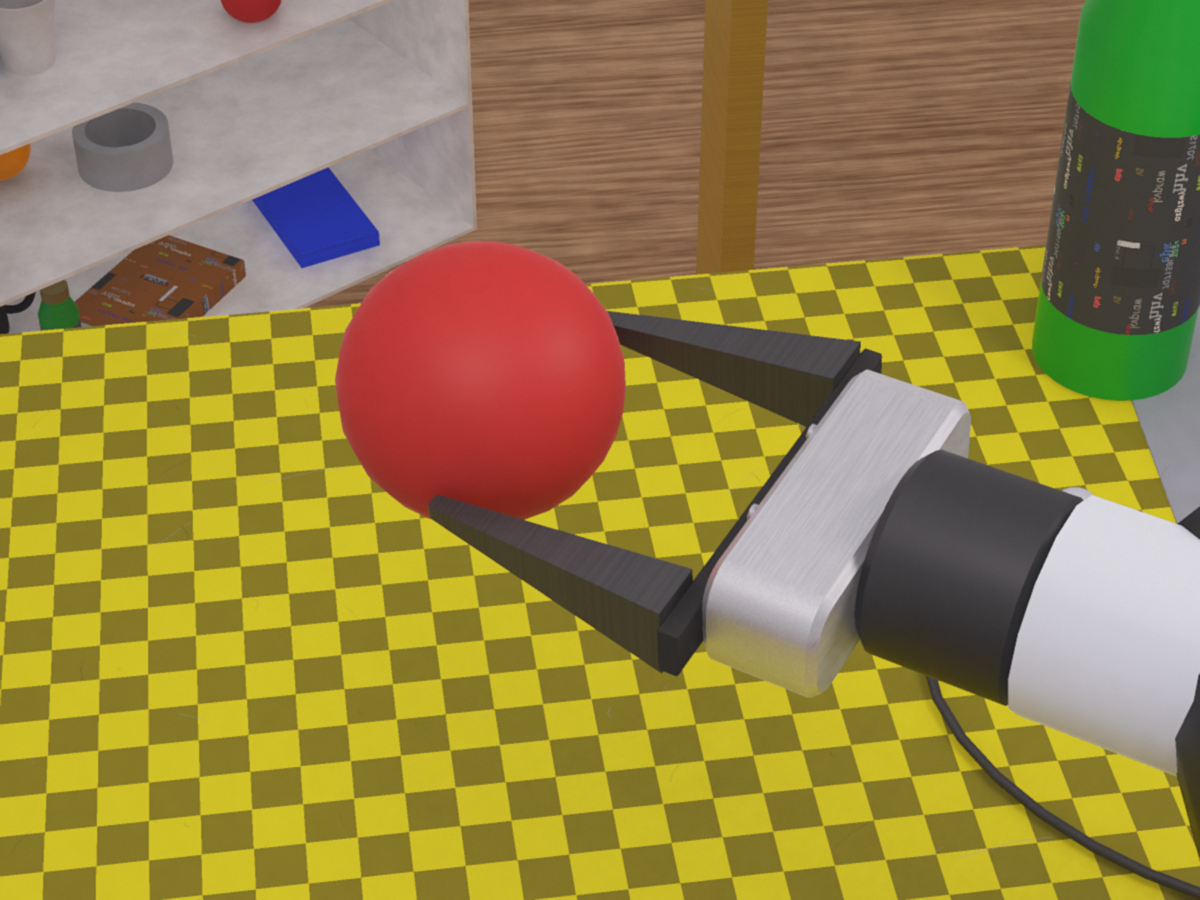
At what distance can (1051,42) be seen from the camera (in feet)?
10.39

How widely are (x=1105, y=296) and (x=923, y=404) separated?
0.50 meters

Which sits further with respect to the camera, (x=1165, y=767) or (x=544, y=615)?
(x=544, y=615)

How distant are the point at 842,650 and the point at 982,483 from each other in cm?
5.6

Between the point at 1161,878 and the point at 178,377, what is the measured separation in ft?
1.73

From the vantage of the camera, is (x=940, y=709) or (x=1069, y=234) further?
(x=1069, y=234)

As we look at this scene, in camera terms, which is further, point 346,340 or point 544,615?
point 544,615

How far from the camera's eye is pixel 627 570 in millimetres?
620

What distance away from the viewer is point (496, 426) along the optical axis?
643 millimetres

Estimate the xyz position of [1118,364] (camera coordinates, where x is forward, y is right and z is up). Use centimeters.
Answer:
(115.0, 24.6, 4.1)

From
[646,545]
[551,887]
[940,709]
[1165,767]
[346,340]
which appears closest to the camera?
[1165,767]

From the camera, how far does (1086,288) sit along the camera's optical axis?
1130mm

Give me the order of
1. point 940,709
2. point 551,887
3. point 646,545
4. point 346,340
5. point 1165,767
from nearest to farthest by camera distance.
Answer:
point 1165,767 < point 346,340 < point 551,887 < point 940,709 < point 646,545

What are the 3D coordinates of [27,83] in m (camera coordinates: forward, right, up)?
(2.442, -0.577, 0.369)

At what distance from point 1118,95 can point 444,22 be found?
1712mm

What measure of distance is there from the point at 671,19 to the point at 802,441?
2.62 meters

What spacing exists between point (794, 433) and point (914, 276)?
143 millimetres

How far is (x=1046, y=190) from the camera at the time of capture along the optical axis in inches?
114.47

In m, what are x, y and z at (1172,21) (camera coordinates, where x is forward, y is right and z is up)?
(1.037, 0.245, 0.184)

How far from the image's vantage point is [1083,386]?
1.16 m

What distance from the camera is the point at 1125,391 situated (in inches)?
45.67

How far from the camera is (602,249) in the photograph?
2.81 metres

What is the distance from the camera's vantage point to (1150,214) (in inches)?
43.03
